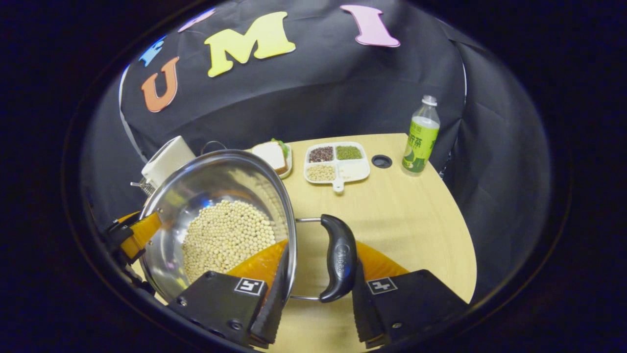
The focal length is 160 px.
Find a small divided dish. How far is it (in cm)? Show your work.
Pixel: (351, 169)
Endpoints: (303, 170), (369, 164)
Apparent size = sqrt((369 - 303)**2 + (170 - 164)**2) = 66 px
Actual size ~ 16.6 cm
Depth = focal length * actual size / apparent size = 160 * 16.6 / 66 = 40.2 cm
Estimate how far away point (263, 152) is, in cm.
43.8
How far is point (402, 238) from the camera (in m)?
0.237
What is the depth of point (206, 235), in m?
0.184
